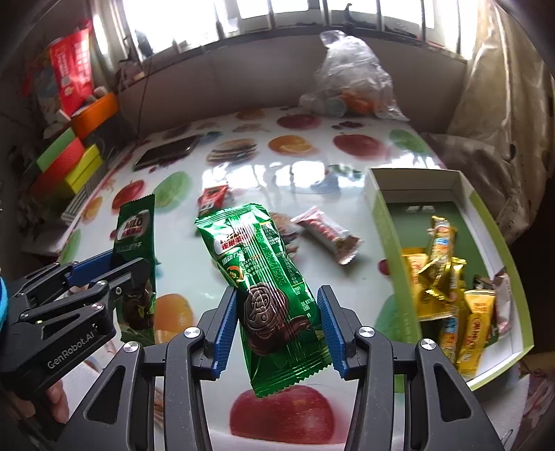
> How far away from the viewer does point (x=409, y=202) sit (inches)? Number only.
8.8
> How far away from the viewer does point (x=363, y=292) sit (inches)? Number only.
6.9
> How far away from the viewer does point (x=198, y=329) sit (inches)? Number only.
3.0
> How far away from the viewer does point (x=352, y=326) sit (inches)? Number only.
3.1
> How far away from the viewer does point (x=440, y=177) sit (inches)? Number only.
8.4
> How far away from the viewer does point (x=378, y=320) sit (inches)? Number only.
6.2
